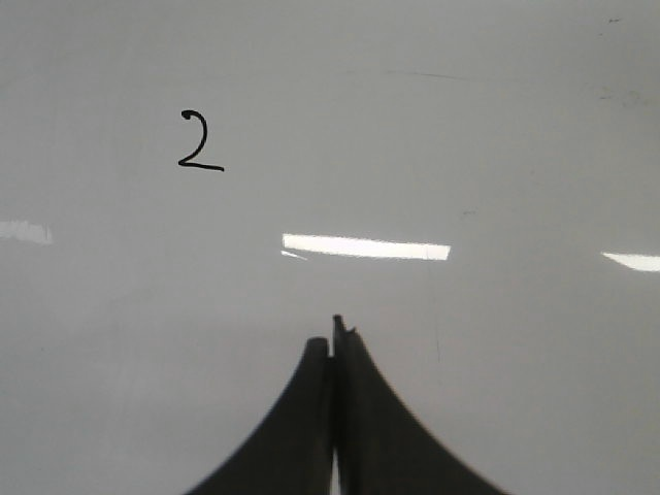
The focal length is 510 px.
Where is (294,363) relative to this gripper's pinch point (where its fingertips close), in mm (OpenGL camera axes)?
(-25, -55, -229)

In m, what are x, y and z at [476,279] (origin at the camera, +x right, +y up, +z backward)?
(0.104, -0.031, -0.352)

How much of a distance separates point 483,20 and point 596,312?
0.222m

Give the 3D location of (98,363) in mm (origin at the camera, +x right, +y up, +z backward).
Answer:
(-155, -86, -346)

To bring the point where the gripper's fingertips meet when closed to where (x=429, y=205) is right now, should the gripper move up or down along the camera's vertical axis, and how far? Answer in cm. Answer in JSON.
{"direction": "up", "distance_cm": 5.3}

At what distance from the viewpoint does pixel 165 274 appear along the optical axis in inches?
13.88

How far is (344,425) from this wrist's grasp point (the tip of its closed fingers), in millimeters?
34

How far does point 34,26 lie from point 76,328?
220 mm

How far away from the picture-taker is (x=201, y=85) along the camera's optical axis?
1.207 ft

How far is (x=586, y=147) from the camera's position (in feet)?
1.189

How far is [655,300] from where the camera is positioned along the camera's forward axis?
349 millimetres

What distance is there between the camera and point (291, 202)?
0.358 m

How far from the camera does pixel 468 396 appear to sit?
34.3cm

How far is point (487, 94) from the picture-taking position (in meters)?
0.368

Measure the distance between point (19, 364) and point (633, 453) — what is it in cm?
41.4

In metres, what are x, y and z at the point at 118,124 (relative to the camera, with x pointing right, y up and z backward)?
(-0.149, 0.079, -0.364)

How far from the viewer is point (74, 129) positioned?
364 millimetres

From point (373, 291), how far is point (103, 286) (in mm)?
186

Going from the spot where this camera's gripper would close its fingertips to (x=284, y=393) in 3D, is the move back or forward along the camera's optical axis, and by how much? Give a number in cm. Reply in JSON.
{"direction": "back", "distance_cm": 2.8}

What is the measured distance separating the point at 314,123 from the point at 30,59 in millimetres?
210

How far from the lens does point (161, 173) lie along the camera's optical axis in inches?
14.19

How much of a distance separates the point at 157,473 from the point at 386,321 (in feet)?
0.599
